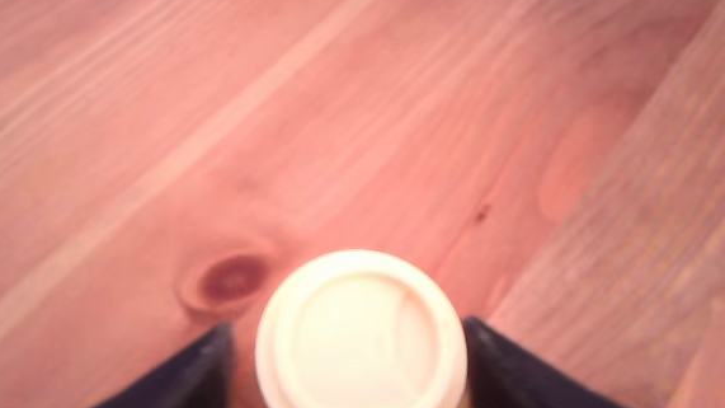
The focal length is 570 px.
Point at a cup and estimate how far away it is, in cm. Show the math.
Position in the image: (359, 352)
Edges: (255, 358), (465, 358)
Span in the image = 465 − 255 = 210 px
True span ≈ 3.7 cm
Depth = focal length × true span / span in the image = 570 × 3.7 / 210 = 10.0 cm
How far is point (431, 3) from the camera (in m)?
0.187
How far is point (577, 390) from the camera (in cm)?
9.2
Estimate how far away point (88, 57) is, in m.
0.171
